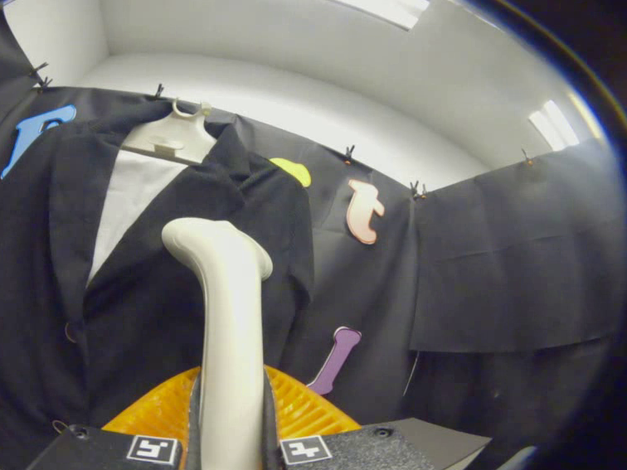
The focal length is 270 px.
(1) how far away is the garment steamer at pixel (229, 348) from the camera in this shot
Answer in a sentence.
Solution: The garment steamer at pixel (229, 348) is at a depth of 0.105 metres.
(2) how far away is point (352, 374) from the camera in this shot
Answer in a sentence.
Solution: Point (352, 374) is at a depth of 0.847 metres.
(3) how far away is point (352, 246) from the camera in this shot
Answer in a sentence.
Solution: Point (352, 246) is at a depth of 0.953 metres.
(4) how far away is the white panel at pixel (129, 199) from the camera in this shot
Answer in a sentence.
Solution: The white panel at pixel (129, 199) is at a depth of 0.221 metres.
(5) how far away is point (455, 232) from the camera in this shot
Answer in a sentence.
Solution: Point (455, 232) is at a depth of 0.955 metres.
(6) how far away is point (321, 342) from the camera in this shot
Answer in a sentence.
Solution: Point (321, 342) is at a depth of 0.818 metres.
